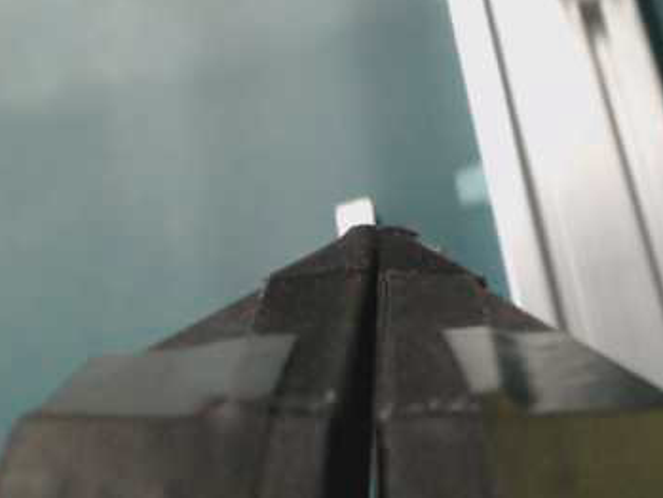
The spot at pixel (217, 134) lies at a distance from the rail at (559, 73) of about 12.6 cm.
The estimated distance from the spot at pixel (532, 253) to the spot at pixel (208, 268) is 11.7 cm.
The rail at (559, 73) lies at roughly 39.2 cm from the camera.
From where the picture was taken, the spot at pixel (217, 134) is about 44.5 cm away.
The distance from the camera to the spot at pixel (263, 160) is 43.5 cm.
